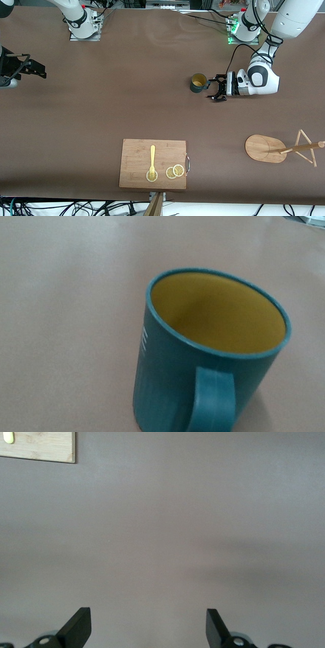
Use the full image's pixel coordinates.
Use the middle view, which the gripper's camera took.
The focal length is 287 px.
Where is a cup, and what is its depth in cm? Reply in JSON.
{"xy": [198, 364], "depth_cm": 12.9}
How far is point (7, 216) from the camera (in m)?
0.40
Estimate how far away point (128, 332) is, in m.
0.27
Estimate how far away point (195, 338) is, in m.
0.21
